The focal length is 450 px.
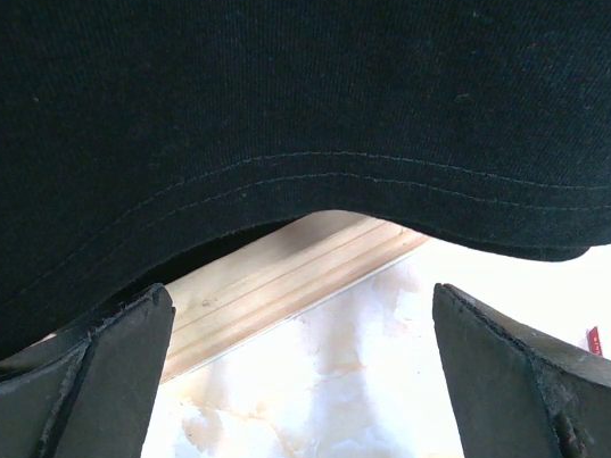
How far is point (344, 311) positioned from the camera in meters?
0.228

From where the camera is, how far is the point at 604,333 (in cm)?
19.4

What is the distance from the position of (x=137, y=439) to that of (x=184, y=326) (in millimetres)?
77

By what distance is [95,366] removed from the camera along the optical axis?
3.69 inches

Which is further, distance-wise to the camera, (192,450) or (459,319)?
(192,450)

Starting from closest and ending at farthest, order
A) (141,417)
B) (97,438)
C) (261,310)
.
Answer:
(97,438), (141,417), (261,310)

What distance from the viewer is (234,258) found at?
0.188m

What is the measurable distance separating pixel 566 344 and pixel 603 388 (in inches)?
1.20

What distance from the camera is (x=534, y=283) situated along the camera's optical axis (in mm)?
224

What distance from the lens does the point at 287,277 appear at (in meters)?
0.204

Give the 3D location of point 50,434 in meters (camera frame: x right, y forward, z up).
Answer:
(-0.046, 0.078, -0.037)

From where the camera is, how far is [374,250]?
227 millimetres

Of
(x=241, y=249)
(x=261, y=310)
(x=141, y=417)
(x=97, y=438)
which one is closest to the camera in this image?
(x=97, y=438)

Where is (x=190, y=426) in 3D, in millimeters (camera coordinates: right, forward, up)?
(-53, 202, -92)

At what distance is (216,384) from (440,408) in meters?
0.105

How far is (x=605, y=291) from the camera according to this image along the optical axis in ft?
0.713

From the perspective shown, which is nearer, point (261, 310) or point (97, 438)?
point (97, 438)

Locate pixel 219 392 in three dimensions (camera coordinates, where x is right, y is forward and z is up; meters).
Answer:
(-0.042, 0.211, -0.079)

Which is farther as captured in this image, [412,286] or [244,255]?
[412,286]

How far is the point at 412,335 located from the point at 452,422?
0.042m

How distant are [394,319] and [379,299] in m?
0.014

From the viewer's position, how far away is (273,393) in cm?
20.8

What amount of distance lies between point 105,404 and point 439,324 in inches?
3.84
